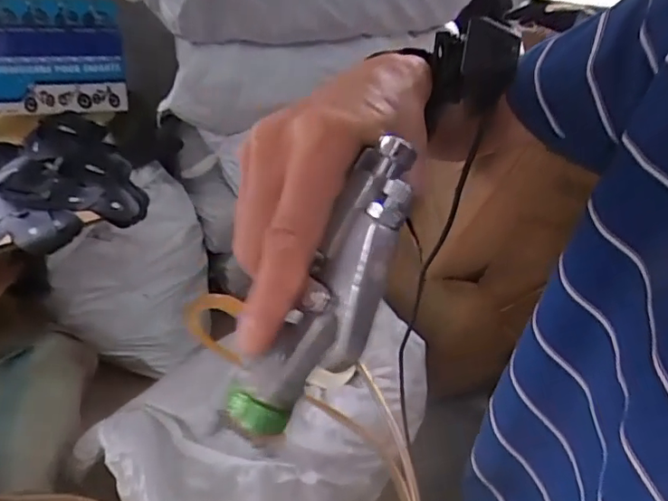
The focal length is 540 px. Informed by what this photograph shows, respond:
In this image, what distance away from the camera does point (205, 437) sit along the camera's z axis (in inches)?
50.38

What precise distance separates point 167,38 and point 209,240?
0.72 metres

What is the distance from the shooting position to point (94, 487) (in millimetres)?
1352

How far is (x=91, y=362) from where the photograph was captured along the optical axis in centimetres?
153.2

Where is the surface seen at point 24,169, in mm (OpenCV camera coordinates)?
(-823, -216, 1429)

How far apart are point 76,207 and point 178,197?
45.6cm

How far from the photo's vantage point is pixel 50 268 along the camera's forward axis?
4.860ft

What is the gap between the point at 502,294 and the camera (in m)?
1.42

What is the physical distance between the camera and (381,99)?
0.24 metres

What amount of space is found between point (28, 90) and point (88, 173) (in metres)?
0.53

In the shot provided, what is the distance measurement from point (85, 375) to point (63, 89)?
932mm

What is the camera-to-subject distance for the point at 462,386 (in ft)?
5.18

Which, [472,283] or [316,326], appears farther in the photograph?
[472,283]

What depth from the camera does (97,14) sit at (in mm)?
1685

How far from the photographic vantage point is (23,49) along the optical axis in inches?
64.70

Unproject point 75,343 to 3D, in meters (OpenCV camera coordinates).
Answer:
(-0.735, 0.264, 1.527)

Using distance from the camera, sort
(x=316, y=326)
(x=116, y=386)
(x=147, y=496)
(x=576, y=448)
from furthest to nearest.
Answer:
1. (x=116, y=386)
2. (x=147, y=496)
3. (x=576, y=448)
4. (x=316, y=326)

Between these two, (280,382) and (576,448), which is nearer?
(280,382)

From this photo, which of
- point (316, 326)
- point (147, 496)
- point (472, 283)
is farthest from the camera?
point (472, 283)

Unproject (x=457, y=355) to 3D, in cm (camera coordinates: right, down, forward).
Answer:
(34.8, 29.7, 151.5)

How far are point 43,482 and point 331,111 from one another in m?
1.35

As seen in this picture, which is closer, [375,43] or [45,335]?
[45,335]

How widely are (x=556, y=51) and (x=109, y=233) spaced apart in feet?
4.63
